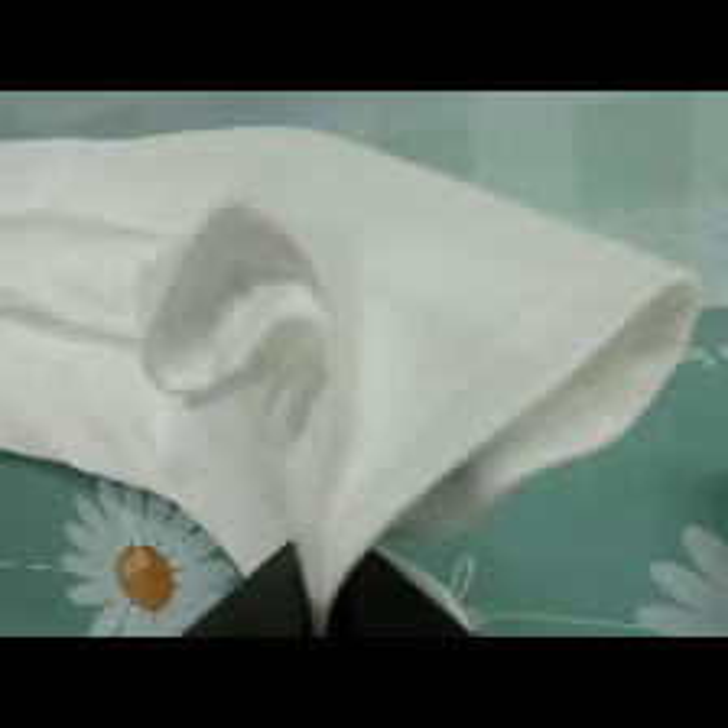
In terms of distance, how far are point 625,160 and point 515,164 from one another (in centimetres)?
4.2

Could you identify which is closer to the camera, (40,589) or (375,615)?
(375,615)

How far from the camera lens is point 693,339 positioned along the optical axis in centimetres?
29.1

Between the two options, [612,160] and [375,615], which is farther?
[612,160]

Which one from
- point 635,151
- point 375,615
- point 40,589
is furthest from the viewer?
point 40,589

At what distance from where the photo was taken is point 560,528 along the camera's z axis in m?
0.326

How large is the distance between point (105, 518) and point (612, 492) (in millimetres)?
244

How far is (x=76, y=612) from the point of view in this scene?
0.401 m

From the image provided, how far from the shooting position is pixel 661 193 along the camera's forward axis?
11.26 inches

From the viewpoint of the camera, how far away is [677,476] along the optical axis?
303 millimetres

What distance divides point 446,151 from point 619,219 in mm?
75

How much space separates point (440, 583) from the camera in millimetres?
351

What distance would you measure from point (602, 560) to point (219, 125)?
0.264 m

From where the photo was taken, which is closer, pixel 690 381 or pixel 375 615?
pixel 375 615

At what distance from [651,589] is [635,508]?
0.036m

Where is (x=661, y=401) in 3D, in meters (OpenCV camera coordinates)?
(0.139, -0.001, 0.301)

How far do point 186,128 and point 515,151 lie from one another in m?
0.157

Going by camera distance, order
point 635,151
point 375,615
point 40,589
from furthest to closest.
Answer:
point 40,589 > point 635,151 > point 375,615

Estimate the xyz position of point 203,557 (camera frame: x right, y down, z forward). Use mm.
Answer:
(-55, 75, 364)

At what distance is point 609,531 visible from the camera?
1.043 ft

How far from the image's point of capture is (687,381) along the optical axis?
0.296 m

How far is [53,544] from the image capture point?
0.398m

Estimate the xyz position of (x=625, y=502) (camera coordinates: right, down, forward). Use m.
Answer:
(0.130, 0.041, 0.313)
